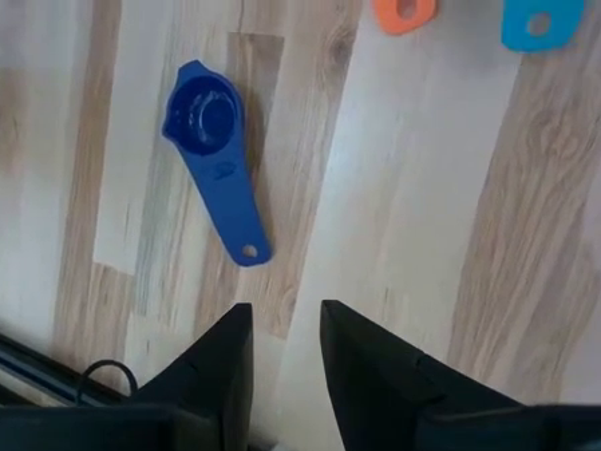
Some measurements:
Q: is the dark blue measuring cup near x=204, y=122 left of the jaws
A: Yes
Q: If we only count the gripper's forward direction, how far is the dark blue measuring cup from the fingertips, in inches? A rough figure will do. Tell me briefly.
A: The dark blue measuring cup: 8 inches.
